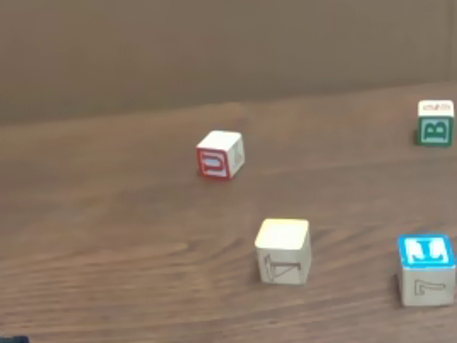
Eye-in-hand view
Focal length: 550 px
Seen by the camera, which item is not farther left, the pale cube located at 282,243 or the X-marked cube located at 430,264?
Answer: the X-marked cube
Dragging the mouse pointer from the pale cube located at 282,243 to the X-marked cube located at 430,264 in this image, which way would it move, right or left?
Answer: right
